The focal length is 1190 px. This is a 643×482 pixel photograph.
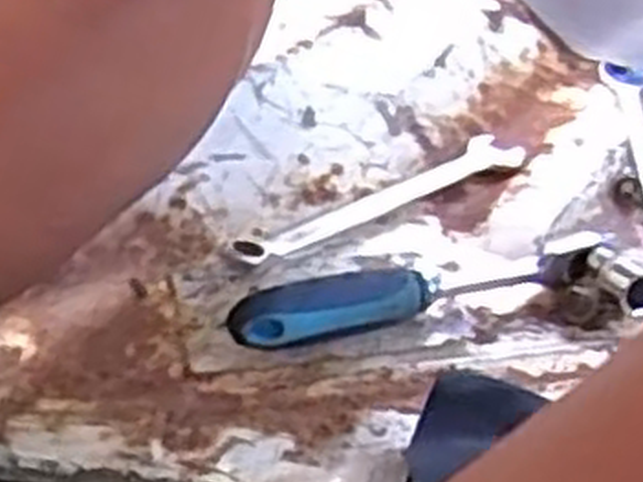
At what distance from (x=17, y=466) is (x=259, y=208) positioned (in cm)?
14.3

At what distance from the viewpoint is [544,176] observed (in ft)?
1.471

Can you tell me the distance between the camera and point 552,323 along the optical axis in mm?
385

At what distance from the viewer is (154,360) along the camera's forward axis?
1.170 feet

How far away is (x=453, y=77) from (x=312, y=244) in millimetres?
113

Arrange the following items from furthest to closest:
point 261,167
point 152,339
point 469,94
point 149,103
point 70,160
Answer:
point 469,94 → point 261,167 → point 152,339 → point 149,103 → point 70,160

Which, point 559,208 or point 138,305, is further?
point 559,208

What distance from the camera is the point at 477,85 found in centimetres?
49.0

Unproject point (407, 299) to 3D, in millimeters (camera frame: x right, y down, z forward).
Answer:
(27, 18, 367)

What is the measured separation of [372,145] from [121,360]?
13.8cm

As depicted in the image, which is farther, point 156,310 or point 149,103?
point 156,310

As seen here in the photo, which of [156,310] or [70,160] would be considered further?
[156,310]

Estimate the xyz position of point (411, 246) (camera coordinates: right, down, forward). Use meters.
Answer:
(0.032, 0.002, 0.418)

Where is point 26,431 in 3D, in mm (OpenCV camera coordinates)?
(-76, 49, 313)

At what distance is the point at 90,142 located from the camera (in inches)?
11.55

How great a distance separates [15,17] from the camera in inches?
11.18

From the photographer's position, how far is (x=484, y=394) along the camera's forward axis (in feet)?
1.027

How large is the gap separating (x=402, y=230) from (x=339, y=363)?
78mm

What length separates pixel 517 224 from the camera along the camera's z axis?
1.391ft

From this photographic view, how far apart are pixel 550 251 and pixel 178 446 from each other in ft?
0.471

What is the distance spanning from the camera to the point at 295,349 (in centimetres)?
36.1

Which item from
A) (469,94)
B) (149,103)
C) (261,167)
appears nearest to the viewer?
(149,103)
